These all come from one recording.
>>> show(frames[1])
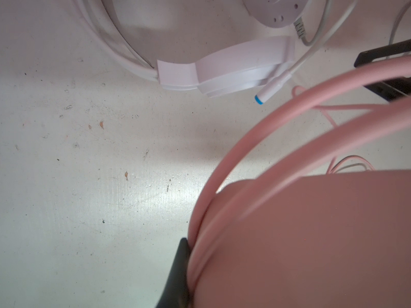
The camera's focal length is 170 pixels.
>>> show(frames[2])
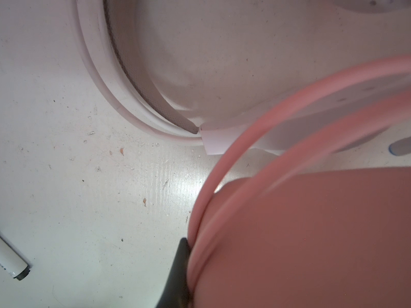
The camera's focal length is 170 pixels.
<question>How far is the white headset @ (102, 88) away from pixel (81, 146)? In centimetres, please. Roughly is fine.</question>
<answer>6 cm</answer>
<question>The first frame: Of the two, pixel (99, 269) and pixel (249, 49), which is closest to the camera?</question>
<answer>Pixel (249, 49)</answer>
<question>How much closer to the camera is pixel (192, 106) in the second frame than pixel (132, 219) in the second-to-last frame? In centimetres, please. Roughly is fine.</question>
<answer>5 cm</answer>
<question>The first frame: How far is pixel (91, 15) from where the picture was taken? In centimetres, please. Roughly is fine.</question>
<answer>16 cm</answer>
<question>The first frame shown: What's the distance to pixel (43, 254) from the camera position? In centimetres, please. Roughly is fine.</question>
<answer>20 cm</answer>
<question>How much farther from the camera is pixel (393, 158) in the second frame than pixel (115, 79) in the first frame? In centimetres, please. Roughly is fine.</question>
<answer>3 cm</answer>
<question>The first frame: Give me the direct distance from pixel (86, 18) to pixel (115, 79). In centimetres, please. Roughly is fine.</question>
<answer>6 cm</answer>
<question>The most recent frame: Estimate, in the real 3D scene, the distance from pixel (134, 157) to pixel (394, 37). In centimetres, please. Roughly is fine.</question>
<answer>27 cm</answer>
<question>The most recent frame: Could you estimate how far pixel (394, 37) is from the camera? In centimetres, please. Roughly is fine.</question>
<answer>17 cm</answer>
